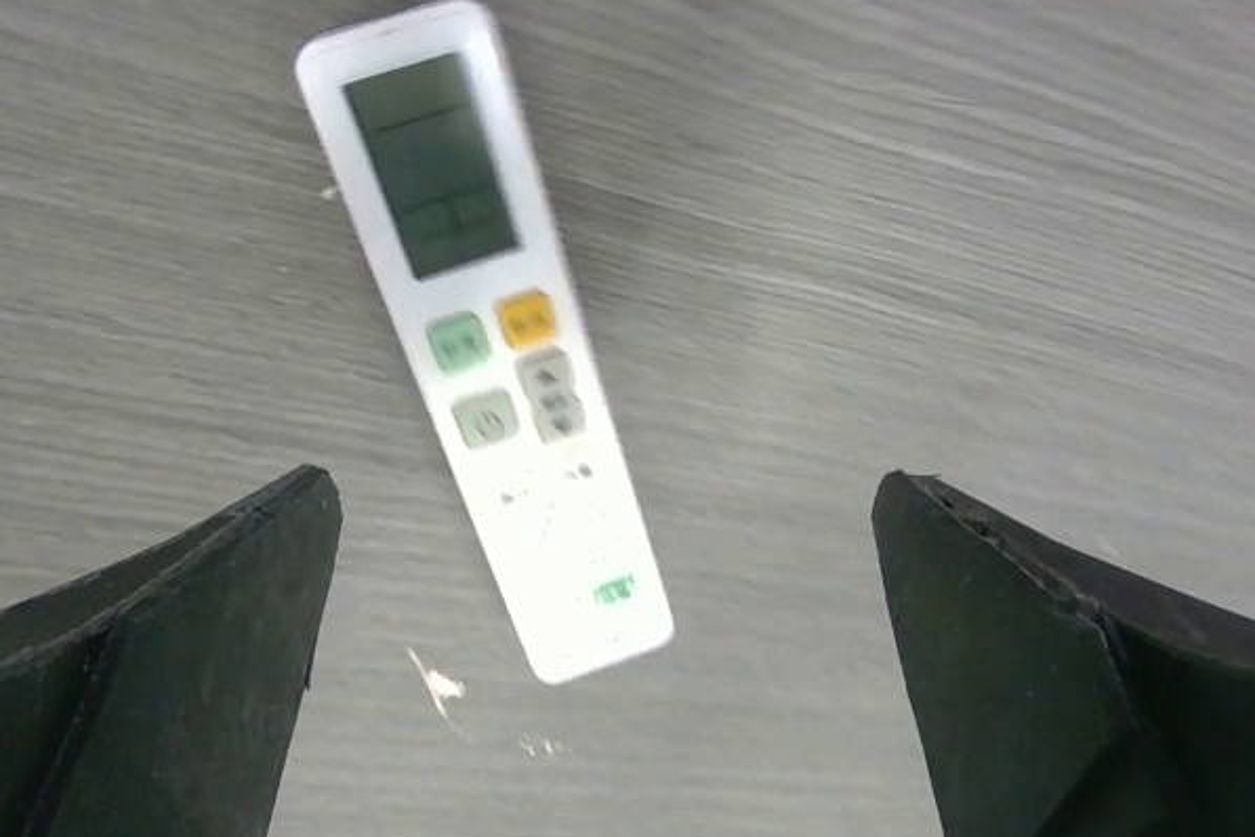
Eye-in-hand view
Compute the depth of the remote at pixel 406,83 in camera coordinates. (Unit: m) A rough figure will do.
Approximately 0.16 meters.

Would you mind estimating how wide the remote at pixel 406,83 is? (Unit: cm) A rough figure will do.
Roughly 4 centimeters.

